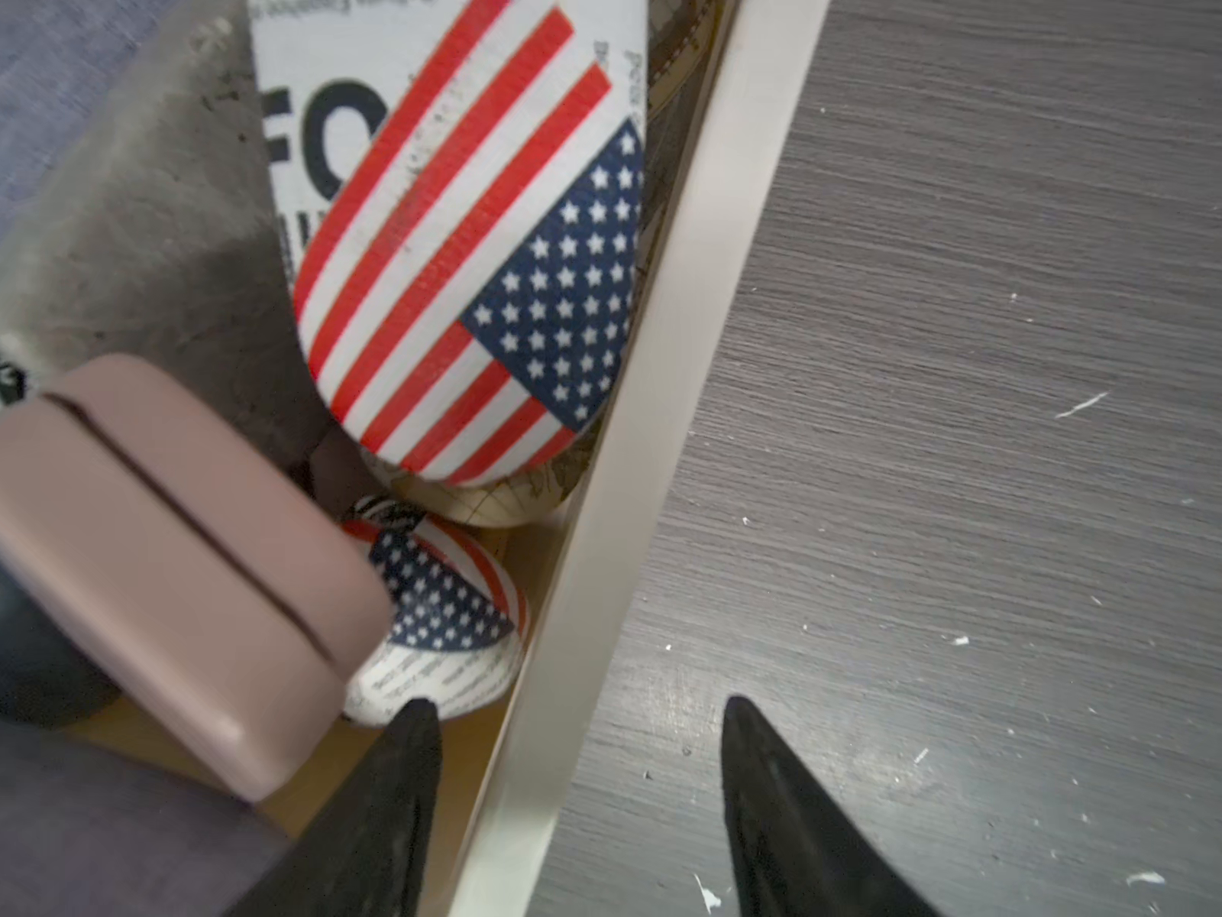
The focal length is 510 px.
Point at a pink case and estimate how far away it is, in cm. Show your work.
Location: (163, 549)
Edges: (16, 404), (339, 710)
Size in the image = √((339 − 16)² + (710 − 404)²) = 445 px
Real size ≈ 6.5 cm
Depth = focal length × real size / size in the image = 510 × 6.5 / 445 = 7.4 cm
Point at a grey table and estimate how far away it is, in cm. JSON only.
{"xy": [971, 475], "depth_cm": 24.0}
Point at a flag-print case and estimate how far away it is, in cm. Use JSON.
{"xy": [480, 262], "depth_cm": 8.2}
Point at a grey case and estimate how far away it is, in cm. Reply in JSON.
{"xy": [140, 238], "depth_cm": 10.0}
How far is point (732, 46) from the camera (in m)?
0.080
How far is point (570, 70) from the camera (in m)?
0.073
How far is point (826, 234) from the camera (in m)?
0.243
